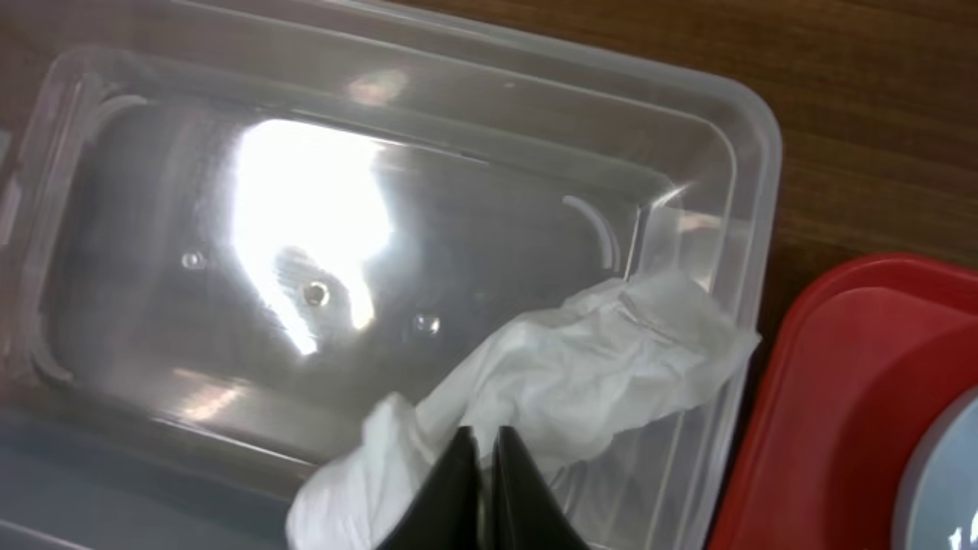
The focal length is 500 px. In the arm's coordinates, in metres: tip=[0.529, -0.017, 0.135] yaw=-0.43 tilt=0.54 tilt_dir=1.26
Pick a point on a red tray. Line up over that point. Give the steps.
Red tray: pixel (874, 358)
Where the gripper would land: (508, 371)
Gap right in the image ≈ 0.166 m
Gap up in the image ≈ 0.008 m
Image right, in the arm's axes = (cos(yaw), sin(yaw)) = (cos(-0.43), sin(-0.43)) = (0.909, -0.417)
Image up, in the arm's axes = (-sin(yaw), cos(yaw)) = (0.417, 0.909)
Move = gap right * image right + gap up * image up = 0.166 * (0.909, -0.417) + 0.008 * (0.417, 0.909) = (0.154, -0.062) m
New position = tip + move = (0.529, -0.017) + (0.154, -0.062) = (0.683, -0.079) m
Distance to move = sqrt(0.154^2 + (-0.062)^2) = 0.166 m
Lined up before the move (within 0.02 m)? 0.166 >= 0.02, so no
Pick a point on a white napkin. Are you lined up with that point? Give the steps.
White napkin: pixel (616, 359)
Where the gripper would land: (508, 371)
Gap right in the image ≈ 0.027 m
Gap up in the image ≈ 0.017 m
Image right, in the arm's axes = (cos(yaw), sin(yaw)) = (cos(-0.43), sin(-0.43)) = (0.909, -0.417)
Image up, in the arm's axes = (-sin(yaw), cos(yaw)) = (0.417, 0.909)
Move = gap right * image right + gap up * image up = 0.027 * (0.909, -0.417) + 0.017 * (0.417, 0.909) = (0.032, 0.004) m
New position = tip + move = (0.529, -0.017) + (0.032, 0.004) = (0.561, -0.013) m
Distance to move = sqrt(0.032^2 + 0.004^2) = 0.032 m
Lined up (within 0.02 m)? 0.032 >= 0.02, so no
